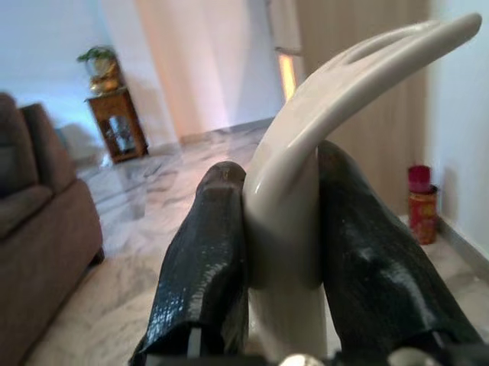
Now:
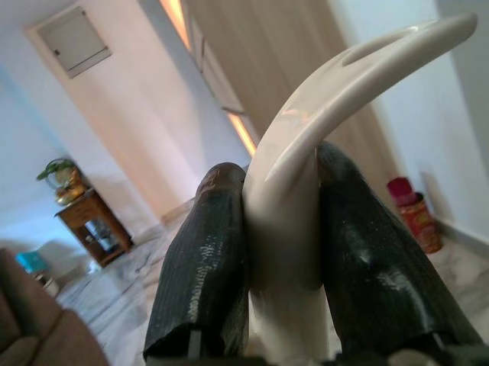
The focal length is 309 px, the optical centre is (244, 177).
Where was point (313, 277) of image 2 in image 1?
on the gripper
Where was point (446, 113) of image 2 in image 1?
out of view
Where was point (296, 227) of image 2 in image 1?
on the gripper
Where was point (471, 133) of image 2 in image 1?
out of view
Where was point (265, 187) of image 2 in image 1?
moved
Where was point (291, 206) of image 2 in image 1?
on the gripper
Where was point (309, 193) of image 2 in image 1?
on the gripper
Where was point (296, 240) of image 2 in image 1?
on the gripper
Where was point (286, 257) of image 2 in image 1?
on the gripper
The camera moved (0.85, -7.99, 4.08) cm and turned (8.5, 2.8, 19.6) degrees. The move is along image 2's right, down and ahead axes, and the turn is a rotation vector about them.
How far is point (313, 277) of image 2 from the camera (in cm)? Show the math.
Match in image 1: it moves with the camera, so can't triangulate
Depth by eye ≈ 7.5 cm
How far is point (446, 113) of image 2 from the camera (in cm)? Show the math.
Match in image 1: out of view, so can't triangulate
Depth by eye ≈ 82.0 cm
